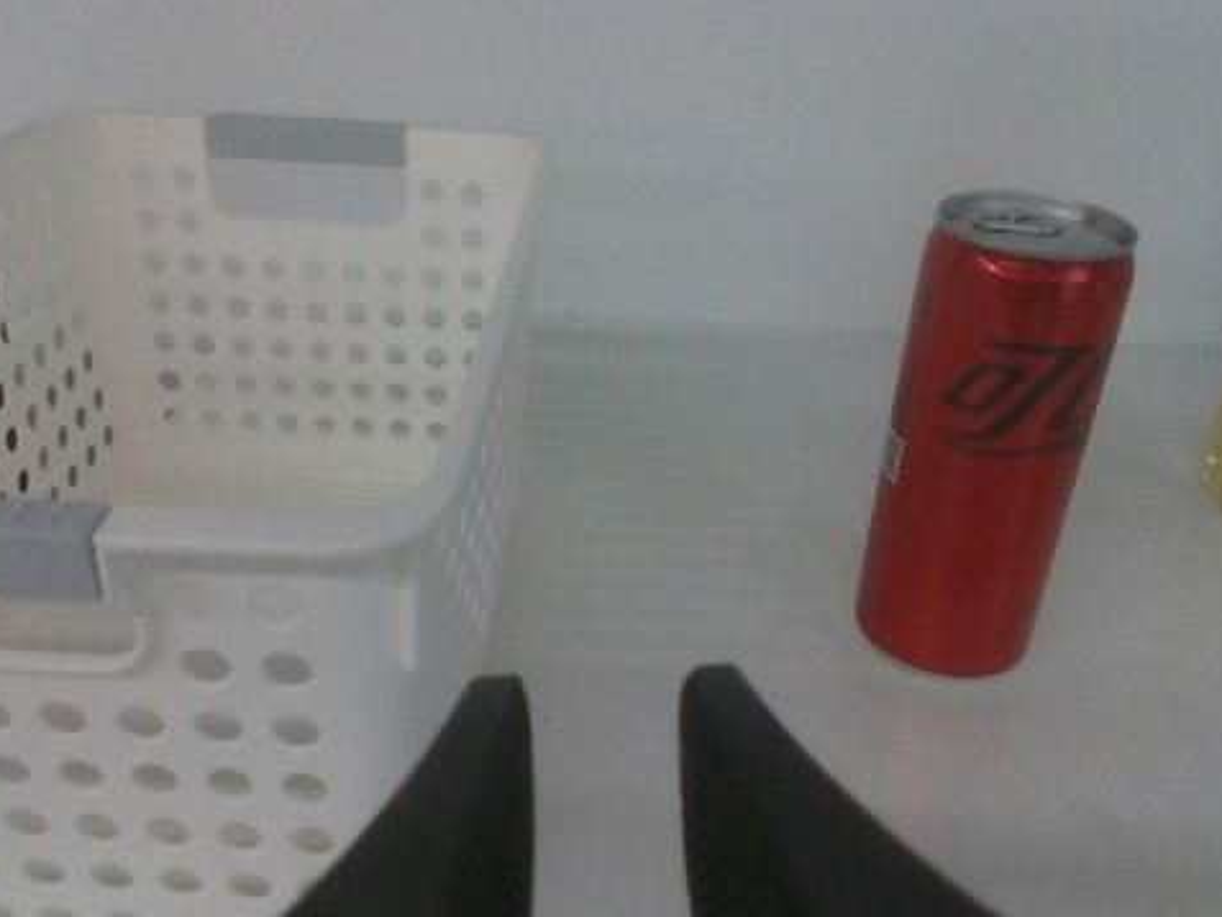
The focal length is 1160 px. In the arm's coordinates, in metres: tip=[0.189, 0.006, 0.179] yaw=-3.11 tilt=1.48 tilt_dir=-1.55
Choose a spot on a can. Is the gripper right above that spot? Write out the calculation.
Can: pixel (990, 444)
Going straight down, the gripper lands: below the image
Gap right in the image ~ 0.112 m
Gap up in the image ~ 0.198 m
Image right, in the arm's axes = (cos(yaw), sin(yaw)) = (cos(-3.11), sin(-3.11)) = (-1.000, -0.032)
Image up, in the arm's axes = (-sin(yaw), cos(yaw)) = (0.032, -1.000)
Move = gap right * image right + gap up * image up = 0.112 * (-1.000, -0.032) + 0.198 * (0.032, -1.000) = (-0.106, -0.202) m
Goal = tip + move = (0.189, 0.006) + (-0.106, -0.202) = (0.083, -0.196) m
Length of the move = sqrt((-0.106)**2 + (-0.202)**2) = 0.228 m
Lined up (within 0.02 m)? 0.228 >= 0.02, so no
